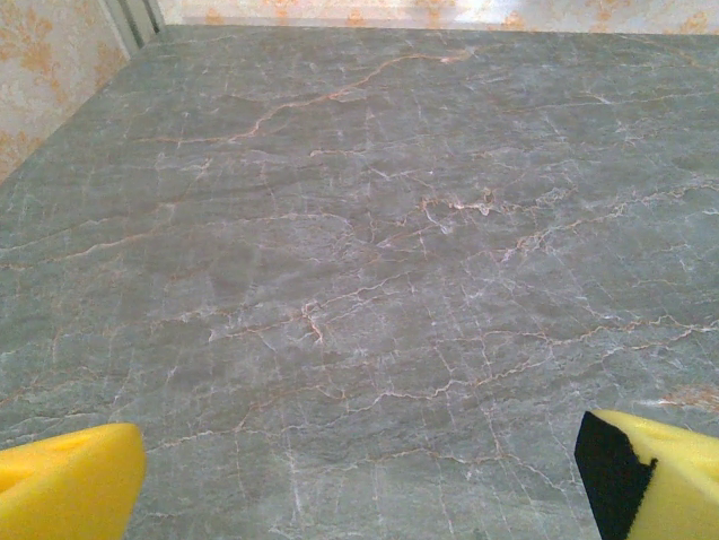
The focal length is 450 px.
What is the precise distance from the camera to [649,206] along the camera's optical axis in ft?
0.754

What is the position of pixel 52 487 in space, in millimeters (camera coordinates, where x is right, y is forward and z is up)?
(-48, 68, -34)

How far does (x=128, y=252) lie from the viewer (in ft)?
0.757

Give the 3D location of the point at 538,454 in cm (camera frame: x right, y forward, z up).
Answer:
(6.4, 15.7, -6.5)

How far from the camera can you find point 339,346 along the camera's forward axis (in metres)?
0.189

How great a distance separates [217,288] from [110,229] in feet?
0.270

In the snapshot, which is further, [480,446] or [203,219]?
[203,219]

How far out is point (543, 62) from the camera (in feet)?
1.078

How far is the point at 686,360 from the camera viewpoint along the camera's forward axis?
17.6cm

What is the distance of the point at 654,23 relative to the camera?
35.7 centimetres

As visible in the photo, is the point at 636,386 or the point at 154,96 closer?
the point at 636,386

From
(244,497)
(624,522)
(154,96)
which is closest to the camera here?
(624,522)

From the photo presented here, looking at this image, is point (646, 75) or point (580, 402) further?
point (646, 75)

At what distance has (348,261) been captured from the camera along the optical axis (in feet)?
0.715

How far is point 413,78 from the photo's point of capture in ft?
1.065

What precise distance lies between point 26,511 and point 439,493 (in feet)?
0.404

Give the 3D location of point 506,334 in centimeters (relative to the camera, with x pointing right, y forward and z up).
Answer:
(6.2, 18.8, -2.7)

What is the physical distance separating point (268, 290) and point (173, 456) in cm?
8.0

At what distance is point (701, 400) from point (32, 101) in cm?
45.9

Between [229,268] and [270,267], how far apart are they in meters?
0.021

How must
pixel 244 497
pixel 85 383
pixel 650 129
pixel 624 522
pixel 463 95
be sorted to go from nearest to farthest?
1. pixel 624 522
2. pixel 244 497
3. pixel 85 383
4. pixel 650 129
5. pixel 463 95

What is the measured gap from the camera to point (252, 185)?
10.17 inches

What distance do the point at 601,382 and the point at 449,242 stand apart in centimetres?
9.0
